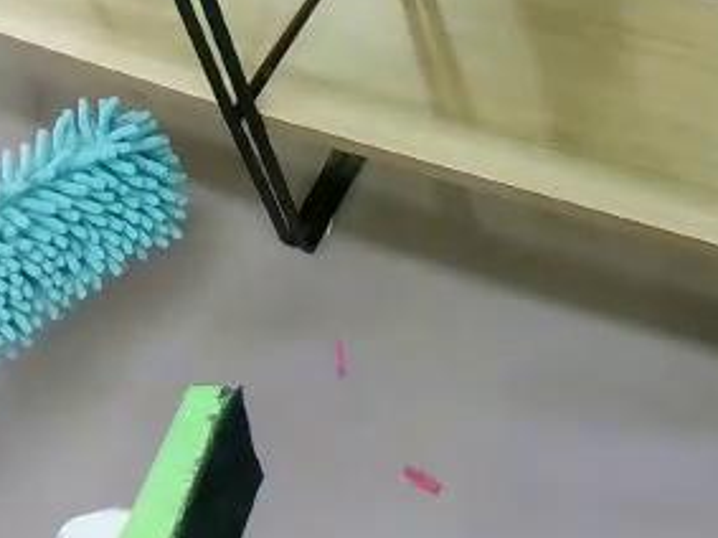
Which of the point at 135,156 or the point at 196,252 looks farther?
the point at 196,252

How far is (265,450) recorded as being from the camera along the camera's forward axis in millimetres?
598

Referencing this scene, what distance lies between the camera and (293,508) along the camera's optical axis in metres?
0.58

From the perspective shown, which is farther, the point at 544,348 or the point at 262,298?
the point at 262,298

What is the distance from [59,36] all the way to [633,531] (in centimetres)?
48.6

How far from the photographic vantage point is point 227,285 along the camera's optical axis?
2.162 ft

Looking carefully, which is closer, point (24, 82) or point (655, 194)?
point (655, 194)

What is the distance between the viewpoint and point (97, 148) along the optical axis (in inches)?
21.68

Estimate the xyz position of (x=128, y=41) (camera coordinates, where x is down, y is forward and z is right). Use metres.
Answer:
(-0.142, 0.567, -0.151)

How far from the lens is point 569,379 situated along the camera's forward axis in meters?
0.58

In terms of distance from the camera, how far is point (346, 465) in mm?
584

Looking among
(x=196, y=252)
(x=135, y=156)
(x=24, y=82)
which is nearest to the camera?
(x=135, y=156)

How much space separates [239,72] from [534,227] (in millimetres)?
252

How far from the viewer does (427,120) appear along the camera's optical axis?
1.646ft

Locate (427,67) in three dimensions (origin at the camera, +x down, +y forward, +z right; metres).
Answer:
(-0.116, 0.518, 0.038)

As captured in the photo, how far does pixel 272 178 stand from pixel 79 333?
0.661ft

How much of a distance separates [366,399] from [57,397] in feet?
0.74

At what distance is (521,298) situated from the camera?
0.62 meters

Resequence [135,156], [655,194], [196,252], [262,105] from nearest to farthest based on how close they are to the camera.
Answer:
1. [655,194]
2. [262,105]
3. [135,156]
4. [196,252]

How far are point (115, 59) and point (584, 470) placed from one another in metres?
0.39

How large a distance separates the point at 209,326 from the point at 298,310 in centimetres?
6.5

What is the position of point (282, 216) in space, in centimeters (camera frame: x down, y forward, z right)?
(-3.5, 62.4, -5.2)

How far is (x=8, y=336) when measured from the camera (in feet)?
1.70
